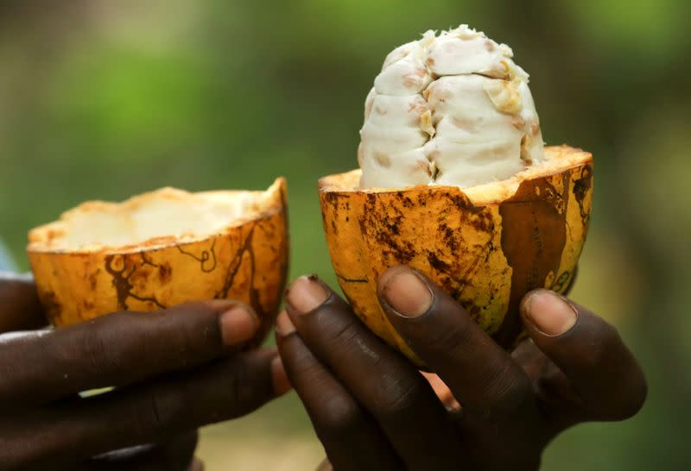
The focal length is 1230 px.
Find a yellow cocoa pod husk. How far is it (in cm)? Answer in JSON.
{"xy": [461, 239], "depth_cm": 34.5}
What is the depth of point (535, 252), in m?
0.354
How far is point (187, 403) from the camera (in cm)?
40.8
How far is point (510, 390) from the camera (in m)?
0.351
